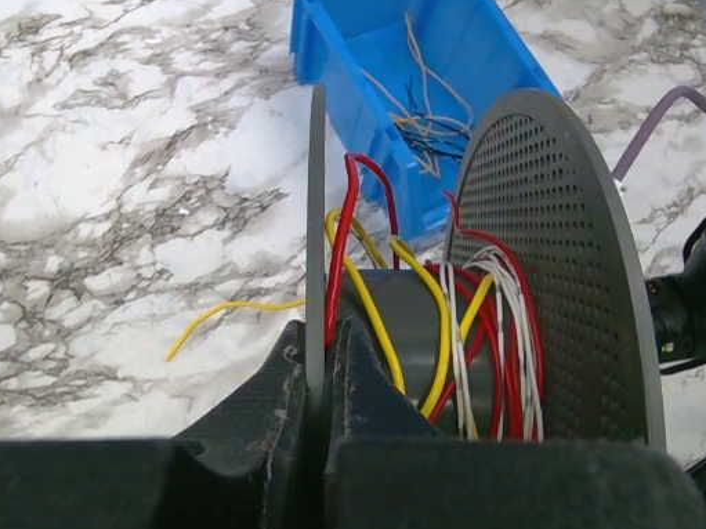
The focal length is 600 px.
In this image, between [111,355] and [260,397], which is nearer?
[260,397]

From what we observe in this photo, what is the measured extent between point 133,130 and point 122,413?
24.6 centimetres

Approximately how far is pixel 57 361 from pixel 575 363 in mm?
431

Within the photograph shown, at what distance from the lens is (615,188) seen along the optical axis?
0.13 m

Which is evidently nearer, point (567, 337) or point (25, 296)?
point (567, 337)

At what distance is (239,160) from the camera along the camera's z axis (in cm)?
54.0

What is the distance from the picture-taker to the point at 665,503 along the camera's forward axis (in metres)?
0.03

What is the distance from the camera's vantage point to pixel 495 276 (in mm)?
172

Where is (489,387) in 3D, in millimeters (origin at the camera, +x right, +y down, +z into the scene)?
(37, 34, 163)

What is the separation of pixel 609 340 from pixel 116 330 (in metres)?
0.43

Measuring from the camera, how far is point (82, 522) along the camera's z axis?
31 mm

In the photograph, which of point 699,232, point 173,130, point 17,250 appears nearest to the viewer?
point 699,232

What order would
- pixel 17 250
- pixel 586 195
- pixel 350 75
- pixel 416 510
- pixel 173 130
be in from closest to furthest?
pixel 416 510 → pixel 586 195 → pixel 350 75 → pixel 17 250 → pixel 173 130

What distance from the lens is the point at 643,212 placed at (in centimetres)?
59.0

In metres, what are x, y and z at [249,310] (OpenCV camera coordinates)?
(-0.086, 0.038, 0.499)

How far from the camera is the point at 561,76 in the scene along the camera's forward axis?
0.63 m

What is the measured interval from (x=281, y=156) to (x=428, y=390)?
1.367 feet

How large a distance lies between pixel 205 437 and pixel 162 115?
1.692 ft

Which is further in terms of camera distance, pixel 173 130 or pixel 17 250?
pixel 173 130

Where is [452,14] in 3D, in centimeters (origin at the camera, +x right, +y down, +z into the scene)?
(9.1, -22.8, 54.0)

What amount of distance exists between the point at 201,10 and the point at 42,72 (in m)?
0.16

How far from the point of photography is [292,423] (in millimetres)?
84

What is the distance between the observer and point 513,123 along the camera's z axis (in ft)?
0.61
